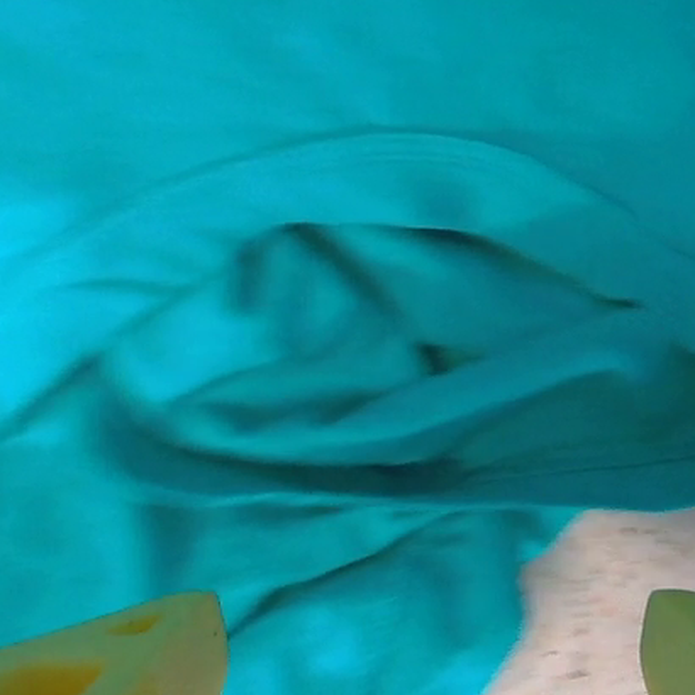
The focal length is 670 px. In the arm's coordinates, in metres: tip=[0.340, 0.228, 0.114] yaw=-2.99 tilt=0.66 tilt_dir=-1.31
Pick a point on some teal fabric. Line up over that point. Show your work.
Teal fabric: at (305, 282)
Spot straight below the gripper: (457, 569)
Offset right in the picture ≈ -0.041 m
Offset up in the picture ≈ 0.078 m
Picture right, in the arm's axes = (cos(yaw), sin(yaw)) = (cos(-2.99), sin(-2.99)) = (-0.989, -0.151)
Picture up, in the arm's axes = (-sin(yaw), cos(yaw)) = (0.151, -0.989)
Move = offset right × picture right + offset up × picture up = -0.041 × (-0.989, -0.151) + 0.078 × (0.151, -0.989) = (0.052, -0.071) m
New position = tip + move = (0.340, 0.228) + (0.052, -0.071) = (0.392, 0.157) m
Length of the move = √(0.052² + (-0.071)²) = 0.088 m
Lined up before moving (within 0.02 m)? 0.088 ≥ 0.02, so no
